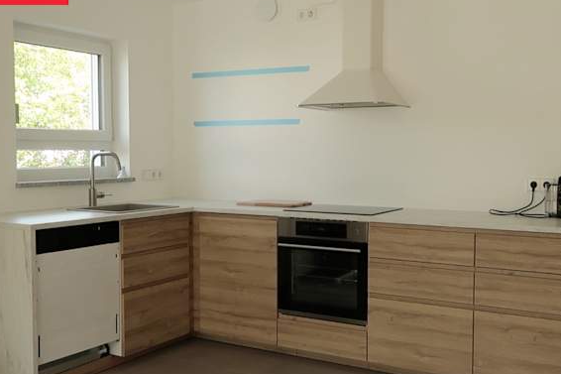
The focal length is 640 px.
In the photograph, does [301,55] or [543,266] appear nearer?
[543,266]

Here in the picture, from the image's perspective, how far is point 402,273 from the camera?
11.2 ft

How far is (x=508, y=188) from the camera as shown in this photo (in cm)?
373

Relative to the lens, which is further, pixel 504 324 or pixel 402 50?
pixel 402 50

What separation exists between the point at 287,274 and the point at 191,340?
2.83 ft

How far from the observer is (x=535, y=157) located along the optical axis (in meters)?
3.64

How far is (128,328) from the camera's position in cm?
366

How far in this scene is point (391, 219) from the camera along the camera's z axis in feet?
11.3

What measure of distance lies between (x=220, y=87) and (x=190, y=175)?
0.71m

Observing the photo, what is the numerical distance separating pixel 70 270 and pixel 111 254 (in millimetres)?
277

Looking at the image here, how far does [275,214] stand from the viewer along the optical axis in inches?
150

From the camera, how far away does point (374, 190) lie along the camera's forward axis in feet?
13.6

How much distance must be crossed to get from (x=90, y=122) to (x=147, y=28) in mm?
812

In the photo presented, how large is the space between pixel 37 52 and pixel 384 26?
2.20m

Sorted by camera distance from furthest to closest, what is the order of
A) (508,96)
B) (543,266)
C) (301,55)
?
(301,55), (508,96), (543,266)

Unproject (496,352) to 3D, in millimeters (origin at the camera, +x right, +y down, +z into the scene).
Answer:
(1069, 821, 3160)

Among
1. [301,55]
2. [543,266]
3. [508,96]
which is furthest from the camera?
[301,55]

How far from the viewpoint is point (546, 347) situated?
304 centimetres

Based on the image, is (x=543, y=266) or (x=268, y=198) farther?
(x=268, y=198)

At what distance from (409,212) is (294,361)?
110 centimetres

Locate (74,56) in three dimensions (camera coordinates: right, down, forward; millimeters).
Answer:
(-1393, -886, 4369)

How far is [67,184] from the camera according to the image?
4058 mm

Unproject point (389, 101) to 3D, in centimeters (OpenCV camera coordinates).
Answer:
(64, -50, 380)
